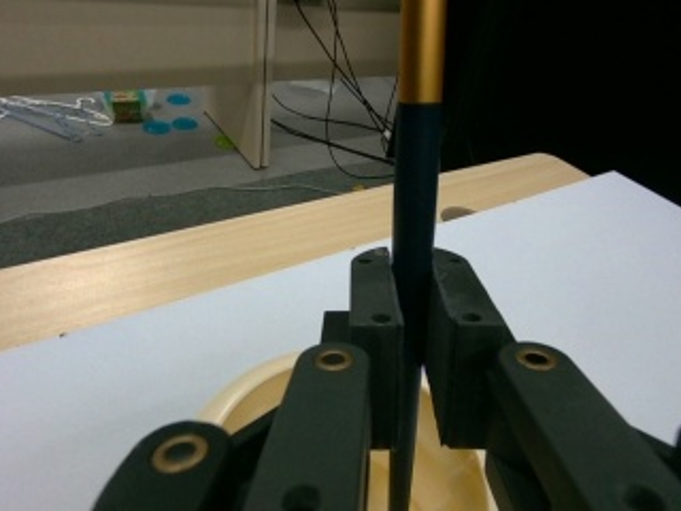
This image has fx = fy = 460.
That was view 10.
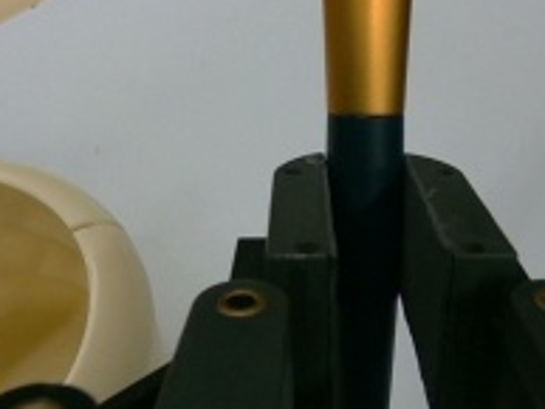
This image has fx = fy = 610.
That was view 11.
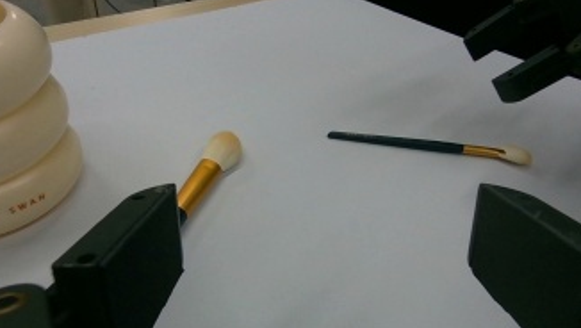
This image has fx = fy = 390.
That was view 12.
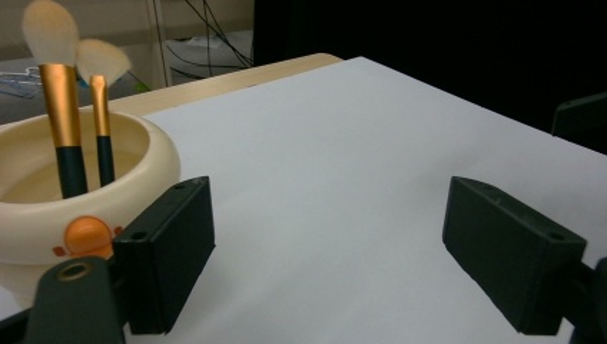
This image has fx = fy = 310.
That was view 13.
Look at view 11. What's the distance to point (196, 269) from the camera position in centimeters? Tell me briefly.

Maybe 26.3 centimeters.

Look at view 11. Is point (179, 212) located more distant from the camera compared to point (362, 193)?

yes

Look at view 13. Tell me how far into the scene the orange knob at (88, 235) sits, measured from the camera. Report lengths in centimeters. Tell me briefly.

That's 13.0 centimeters.

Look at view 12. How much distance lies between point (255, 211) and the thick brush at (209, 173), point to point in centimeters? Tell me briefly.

Approximately 3.9 centimeters.

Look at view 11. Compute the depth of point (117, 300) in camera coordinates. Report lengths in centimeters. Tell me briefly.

Roughly 15.3 centimeters.

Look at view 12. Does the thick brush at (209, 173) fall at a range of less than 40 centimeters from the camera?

yes

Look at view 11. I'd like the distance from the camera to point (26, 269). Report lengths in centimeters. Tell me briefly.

About 20.4 centimeters from the camera.

